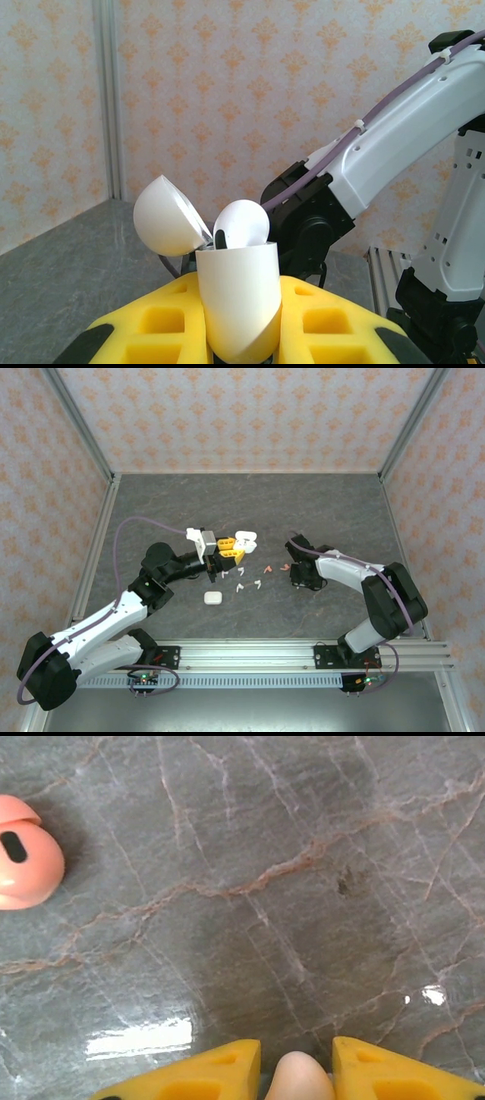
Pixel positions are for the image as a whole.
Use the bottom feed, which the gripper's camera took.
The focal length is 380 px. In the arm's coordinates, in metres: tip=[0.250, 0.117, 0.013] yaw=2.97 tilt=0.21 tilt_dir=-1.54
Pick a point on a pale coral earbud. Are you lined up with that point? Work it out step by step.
Pale coral earbud: at (300, 1092)
Where the gripper would land: (297, 1054)
Error right in the image ≈ 0.002 m
Error up in the image ≈ -0.004 m
Image right, in the arm's axes = (cos(yaw), sin(yaw)) = (cos(2.97), sin(2.97)) = (-0.985, 0.171)
Image up, in the arm's axes = (-sin(yaw), cos(yaw)) = (-0.171, -0.985)
Move = error right × image right + error up × image up = 0.002 × (-0.985, 0.171) + (-0.004) × (-0.171, -0.985) = (-0.001, 0.004) m
Goal = tip + move = (0.250, 0.117) + (-0.001, 0.004) = (0.249, 0.121) m
Distance to move = √((-0.001)² + 0.004²) = 0.004 m
Lined up (within 0.02 m)? 0.004 < 0.02, so yes
